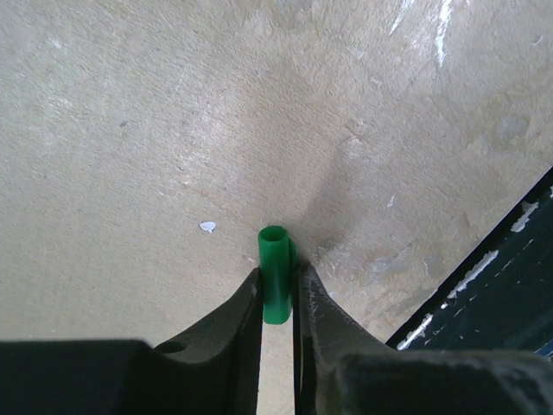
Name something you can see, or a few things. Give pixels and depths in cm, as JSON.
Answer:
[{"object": "table", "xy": [107, 130], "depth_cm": 12.2}, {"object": "green marker cap", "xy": [276, 259], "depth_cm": 13.3}]

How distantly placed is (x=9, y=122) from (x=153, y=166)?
0.045m

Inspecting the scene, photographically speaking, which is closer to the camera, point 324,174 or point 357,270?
point 324,174

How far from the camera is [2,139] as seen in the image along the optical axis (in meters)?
0.126

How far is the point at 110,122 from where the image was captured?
0.121 m

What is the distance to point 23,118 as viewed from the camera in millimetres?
122

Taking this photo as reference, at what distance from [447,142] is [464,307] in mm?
77

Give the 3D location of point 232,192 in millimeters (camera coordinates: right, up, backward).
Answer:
(-15, 5, -132)

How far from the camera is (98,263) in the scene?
0.498ft

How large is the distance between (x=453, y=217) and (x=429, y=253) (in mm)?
18

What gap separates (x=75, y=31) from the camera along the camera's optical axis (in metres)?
0.107

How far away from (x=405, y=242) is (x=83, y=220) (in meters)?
0.121

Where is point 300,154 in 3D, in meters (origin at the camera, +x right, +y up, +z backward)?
(0.008, 0.017, -0.123)

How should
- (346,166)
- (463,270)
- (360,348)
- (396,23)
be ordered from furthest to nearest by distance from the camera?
(463,270) > (346,166) > (396,23) > (360,348)

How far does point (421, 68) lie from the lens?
0.348 ft

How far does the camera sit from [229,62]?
109mm

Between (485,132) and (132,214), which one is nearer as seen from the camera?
(485,132)

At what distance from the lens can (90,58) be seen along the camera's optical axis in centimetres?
11.1
